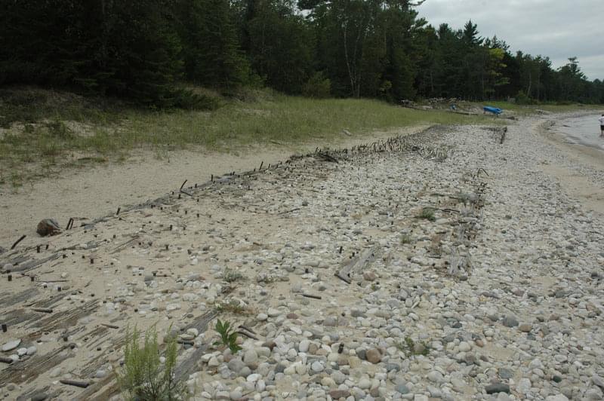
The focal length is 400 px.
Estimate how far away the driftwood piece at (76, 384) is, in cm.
356.1
